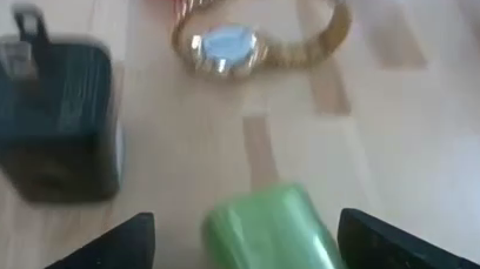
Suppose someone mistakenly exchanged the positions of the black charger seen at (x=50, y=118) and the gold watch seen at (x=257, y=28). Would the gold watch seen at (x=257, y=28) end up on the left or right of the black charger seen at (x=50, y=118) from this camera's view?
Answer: Left.
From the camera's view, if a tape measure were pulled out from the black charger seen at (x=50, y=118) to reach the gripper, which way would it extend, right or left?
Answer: Right.
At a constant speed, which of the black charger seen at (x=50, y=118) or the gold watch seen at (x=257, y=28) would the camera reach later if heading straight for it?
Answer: The gold watch.
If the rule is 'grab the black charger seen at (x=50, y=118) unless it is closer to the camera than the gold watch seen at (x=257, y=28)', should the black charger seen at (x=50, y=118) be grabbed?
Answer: No.
